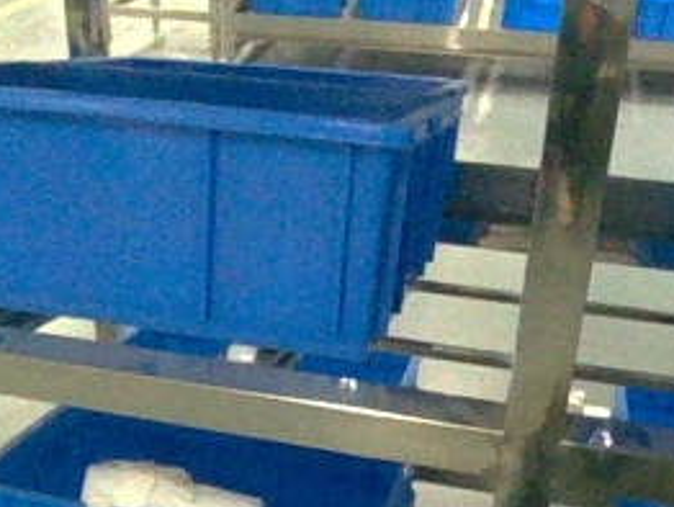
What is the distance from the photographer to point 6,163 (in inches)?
30.39

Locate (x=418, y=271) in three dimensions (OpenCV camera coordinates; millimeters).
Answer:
(75, 19, 986)

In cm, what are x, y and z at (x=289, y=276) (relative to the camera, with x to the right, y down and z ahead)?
(-3.5, 1.8, 74.4)

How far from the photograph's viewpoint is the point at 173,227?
2.472ft

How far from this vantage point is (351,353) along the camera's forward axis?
2.463 ft

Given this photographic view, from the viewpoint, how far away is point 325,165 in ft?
2.354

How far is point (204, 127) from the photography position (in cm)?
72.1

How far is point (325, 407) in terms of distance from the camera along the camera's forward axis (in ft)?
2.300

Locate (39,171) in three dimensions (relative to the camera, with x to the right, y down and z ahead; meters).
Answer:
(-0.218, -0.059, 0.767)

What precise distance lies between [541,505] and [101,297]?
1.163 feet

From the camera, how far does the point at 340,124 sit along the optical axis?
70.8cm

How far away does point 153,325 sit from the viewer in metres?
0.775

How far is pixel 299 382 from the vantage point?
2.390 ft

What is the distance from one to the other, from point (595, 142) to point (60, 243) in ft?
1.304
